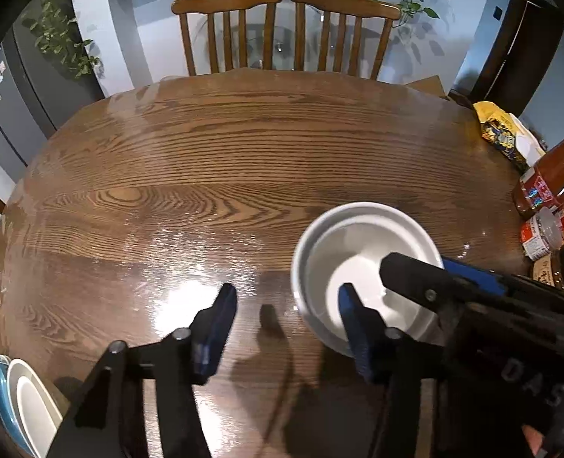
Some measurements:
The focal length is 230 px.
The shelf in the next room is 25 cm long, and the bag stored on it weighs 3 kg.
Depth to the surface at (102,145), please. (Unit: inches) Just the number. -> 9.2
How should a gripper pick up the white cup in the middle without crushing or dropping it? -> Gently, by its sides or rim
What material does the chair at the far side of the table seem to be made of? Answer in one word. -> Wood
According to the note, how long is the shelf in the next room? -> 25 cm
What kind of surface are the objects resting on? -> They are resting on a brown table with a visible wood grain.
